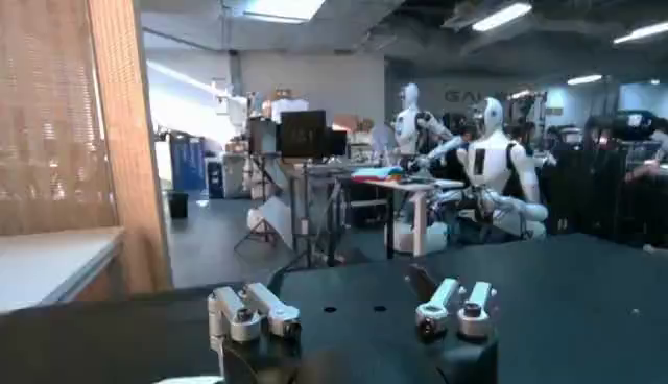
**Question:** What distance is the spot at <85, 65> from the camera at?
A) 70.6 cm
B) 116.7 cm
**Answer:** B

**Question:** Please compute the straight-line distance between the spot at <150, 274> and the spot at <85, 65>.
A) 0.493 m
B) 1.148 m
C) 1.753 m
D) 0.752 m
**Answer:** D

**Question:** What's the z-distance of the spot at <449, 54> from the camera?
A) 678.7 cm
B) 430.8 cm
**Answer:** A

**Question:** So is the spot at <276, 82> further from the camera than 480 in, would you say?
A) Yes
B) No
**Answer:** B

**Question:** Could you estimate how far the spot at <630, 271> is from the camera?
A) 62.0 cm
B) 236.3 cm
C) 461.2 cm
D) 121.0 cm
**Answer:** A

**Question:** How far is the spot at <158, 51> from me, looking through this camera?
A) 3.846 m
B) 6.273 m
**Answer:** B

